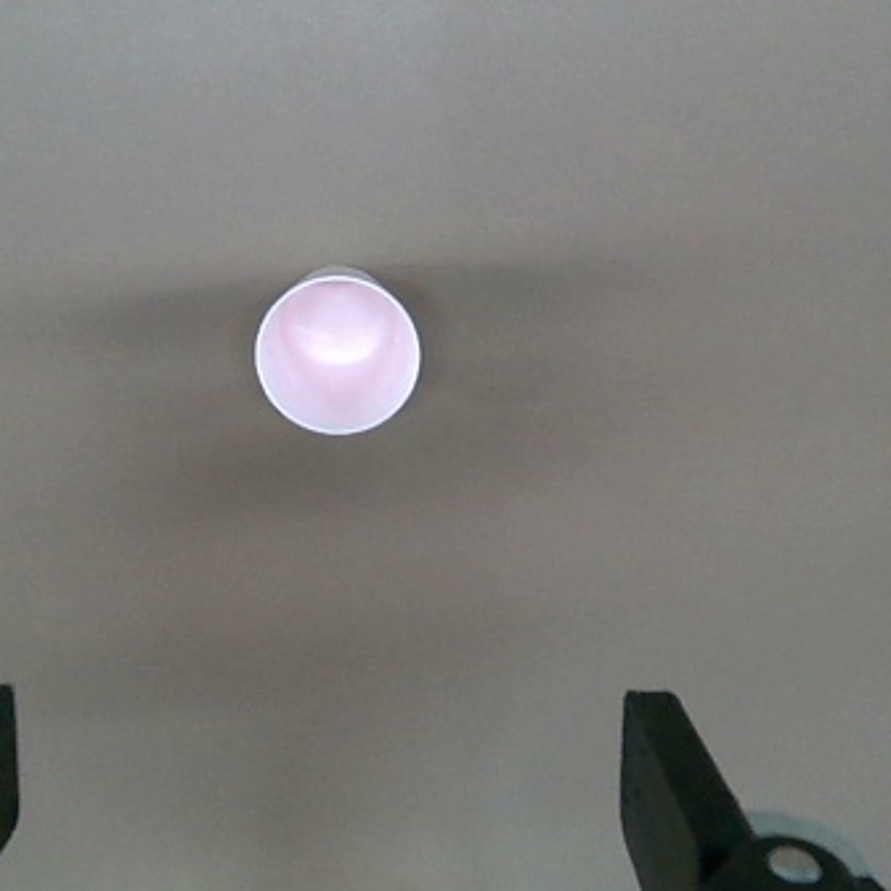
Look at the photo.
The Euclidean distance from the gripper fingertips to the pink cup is 39.6 centimetres.
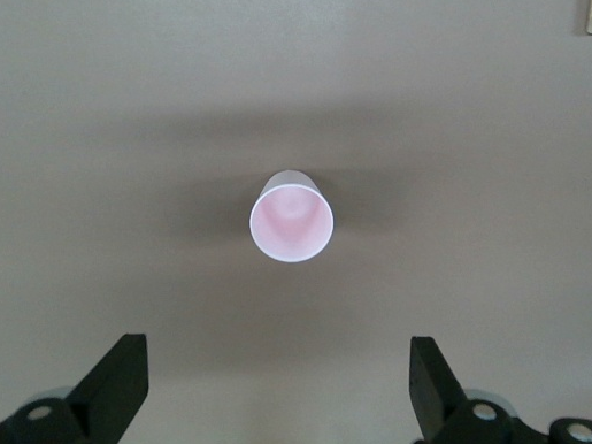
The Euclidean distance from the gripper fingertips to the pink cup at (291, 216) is 32.4 centimetres.
